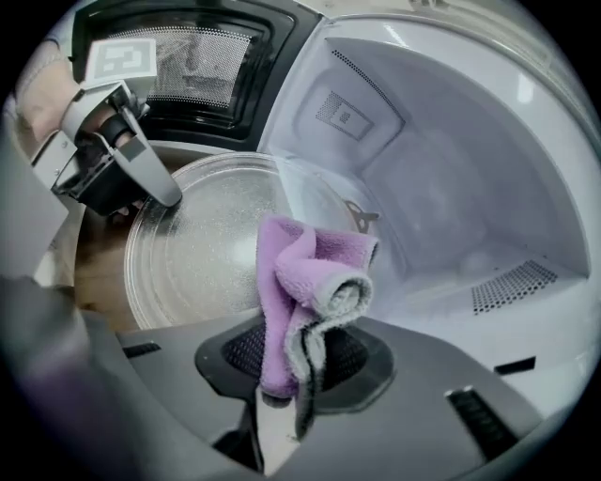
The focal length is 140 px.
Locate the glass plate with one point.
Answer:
[192,249]

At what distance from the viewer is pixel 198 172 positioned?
5.56 inches

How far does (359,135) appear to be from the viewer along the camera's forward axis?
0.263 meters

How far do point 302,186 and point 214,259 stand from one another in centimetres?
14.6

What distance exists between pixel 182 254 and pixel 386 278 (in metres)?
0.280

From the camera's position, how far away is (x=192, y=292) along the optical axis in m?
0.109

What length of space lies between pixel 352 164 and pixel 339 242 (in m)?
0.300

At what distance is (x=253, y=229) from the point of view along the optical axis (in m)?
0.149

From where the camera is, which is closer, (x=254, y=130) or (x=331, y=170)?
(x=254, y=130)

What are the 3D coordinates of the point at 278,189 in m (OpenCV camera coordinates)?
(-0.030, -0.064, 0.176)

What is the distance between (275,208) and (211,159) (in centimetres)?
10.7

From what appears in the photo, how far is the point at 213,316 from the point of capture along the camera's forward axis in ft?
0.353

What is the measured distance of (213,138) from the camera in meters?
0.180

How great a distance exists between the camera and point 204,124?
0.512 feet

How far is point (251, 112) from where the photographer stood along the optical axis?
0.525 ft

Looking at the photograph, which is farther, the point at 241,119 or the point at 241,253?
the point at 241,119

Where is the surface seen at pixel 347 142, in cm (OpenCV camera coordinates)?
(10.2, -21.2, 26.9)

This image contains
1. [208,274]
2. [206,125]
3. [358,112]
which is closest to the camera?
[208,274]
